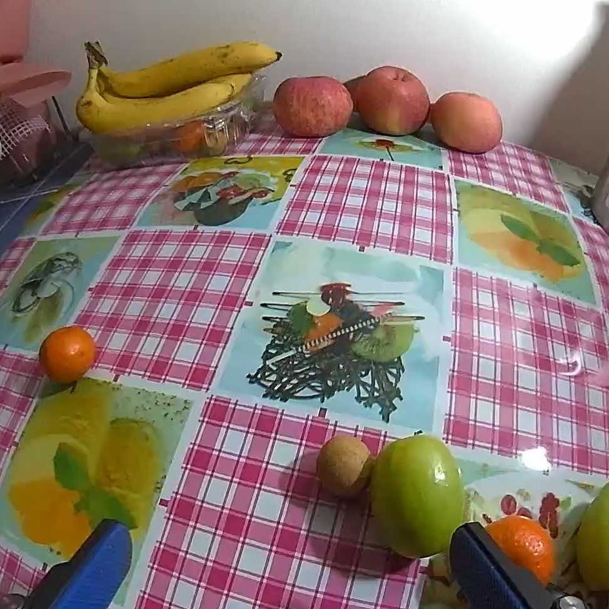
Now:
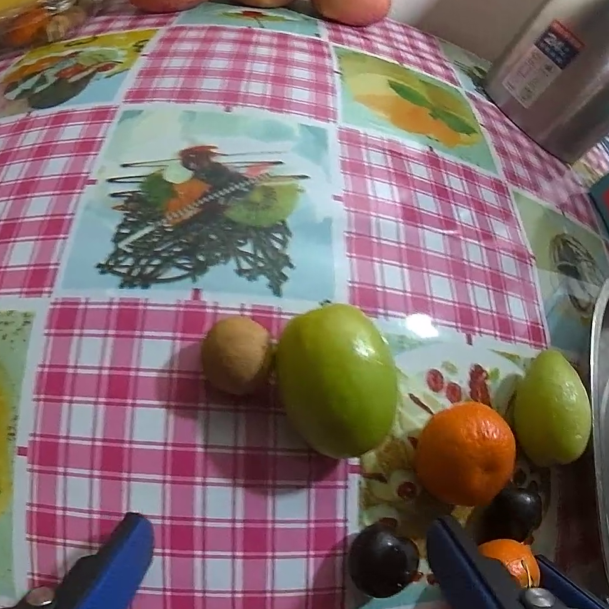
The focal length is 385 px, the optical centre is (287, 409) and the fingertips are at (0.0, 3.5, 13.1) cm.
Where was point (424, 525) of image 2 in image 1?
out of view
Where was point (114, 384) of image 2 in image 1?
[248, 470]
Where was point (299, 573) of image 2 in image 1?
out of view
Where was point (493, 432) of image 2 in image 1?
[537, 546]
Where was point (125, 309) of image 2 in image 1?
[266, 415]
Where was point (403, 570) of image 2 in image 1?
out of view
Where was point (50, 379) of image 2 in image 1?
[198, 456]
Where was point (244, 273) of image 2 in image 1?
[362, 400]
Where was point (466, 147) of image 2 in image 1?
[569, 280]
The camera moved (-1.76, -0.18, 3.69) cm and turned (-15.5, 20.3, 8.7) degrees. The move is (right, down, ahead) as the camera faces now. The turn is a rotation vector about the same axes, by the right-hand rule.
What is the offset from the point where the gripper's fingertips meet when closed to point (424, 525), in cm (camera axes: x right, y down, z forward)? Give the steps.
Match in image 1: out of view, so can't triangulate
Estimated depth ~ 14.6 cm
Right of the camera ~ 5.6 cm
Down from the camera ~ 4.7 cm
Offset = (right, down, depth) - fingertips = (5.6, 4.7, 14.6) - (0.0, 3.5, 13.1) = (5.6, 1.2, 1.5) cm
Between the fingers? no
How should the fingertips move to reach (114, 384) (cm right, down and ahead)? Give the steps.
Match in image 1: (248, 470)
Lens distortion: too large to triangulate
Estimated depth ~ 13.1 cm
Right of the camera ~ -6.3 cm
Down from the camera ~ -0.9 cm
Offset = (right, down, depth) - fingertips = (-6.3, -0.9, 13.1) - (0.0, 3.5, 13.1) = (-6.3, -4.4, 0.0) cm
Between the fingers? no
